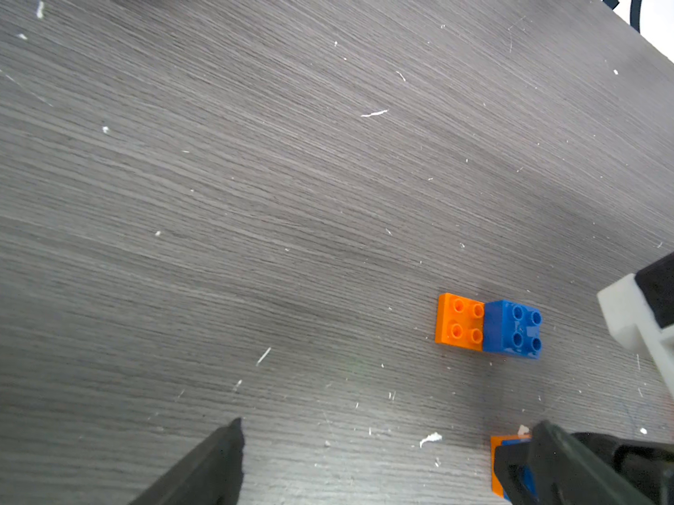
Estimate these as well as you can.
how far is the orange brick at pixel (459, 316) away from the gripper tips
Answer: Approx. 132 mm.
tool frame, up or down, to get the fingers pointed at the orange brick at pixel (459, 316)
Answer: Down.
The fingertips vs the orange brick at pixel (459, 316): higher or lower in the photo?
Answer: Lower.
